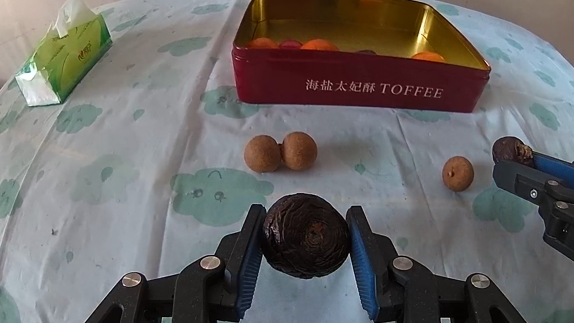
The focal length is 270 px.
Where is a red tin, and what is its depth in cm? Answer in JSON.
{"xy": [360, 87], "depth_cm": 21.0}
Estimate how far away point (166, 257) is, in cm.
13.0
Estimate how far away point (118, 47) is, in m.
0.29
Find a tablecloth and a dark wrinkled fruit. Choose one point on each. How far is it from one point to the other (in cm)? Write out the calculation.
Tablecloth: at (87, 218), depth ~ 13.7 cm
Dark wrinkled fruit: at (306, 241), depth ~ 9.7 cm
Offset across the image ~ 15.6 cm
Depth offset = 13.7 - 9.7 = 4.0 cm
Straight-line distance = sqrt(offset across the image**2 + depth offset**2) = sqrt(15.6**2 + 4.0**2) = 16.1 cm
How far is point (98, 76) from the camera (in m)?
0.25
